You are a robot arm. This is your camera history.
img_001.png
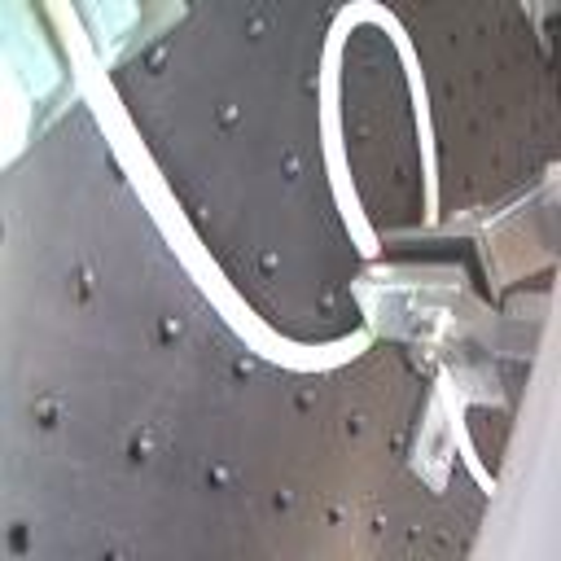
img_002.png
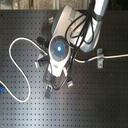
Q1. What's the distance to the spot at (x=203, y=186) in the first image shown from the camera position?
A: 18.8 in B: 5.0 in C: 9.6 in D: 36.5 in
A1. B

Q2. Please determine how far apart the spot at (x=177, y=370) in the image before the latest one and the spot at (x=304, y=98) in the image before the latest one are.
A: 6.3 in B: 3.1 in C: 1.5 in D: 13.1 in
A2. B

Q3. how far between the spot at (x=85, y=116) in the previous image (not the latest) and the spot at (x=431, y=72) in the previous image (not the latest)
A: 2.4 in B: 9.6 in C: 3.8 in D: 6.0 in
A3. D

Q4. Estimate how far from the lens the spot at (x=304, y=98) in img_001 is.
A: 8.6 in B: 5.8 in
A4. B

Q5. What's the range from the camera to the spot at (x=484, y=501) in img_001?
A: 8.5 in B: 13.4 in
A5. A

